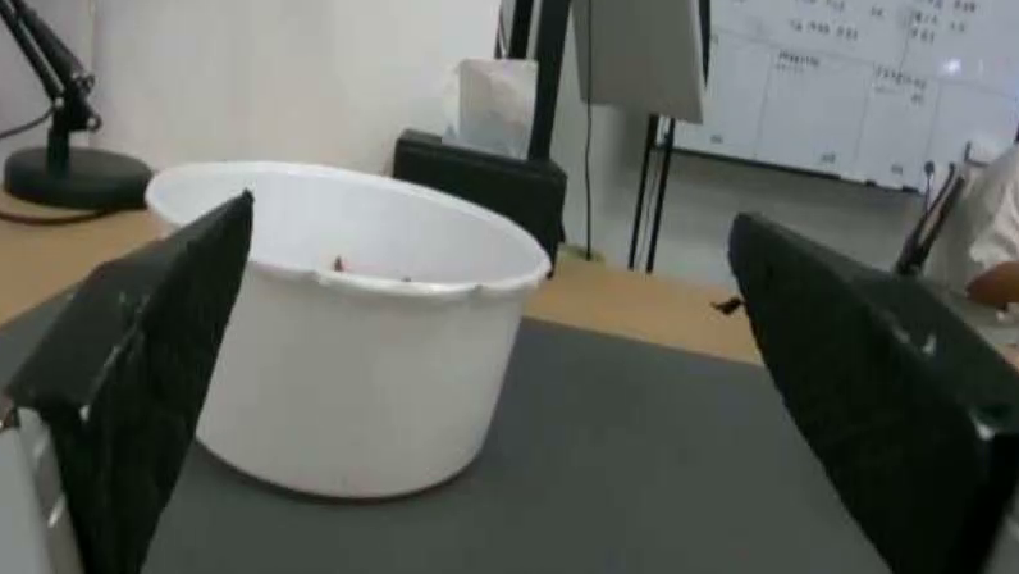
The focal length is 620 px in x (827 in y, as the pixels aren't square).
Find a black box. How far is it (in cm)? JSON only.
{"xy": [525, 190], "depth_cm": 71.8}
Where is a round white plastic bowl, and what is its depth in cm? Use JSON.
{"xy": [359, 376], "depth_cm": 28.7}
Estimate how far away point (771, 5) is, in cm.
269.7
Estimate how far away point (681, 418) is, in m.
0.459
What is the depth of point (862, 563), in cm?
34.2
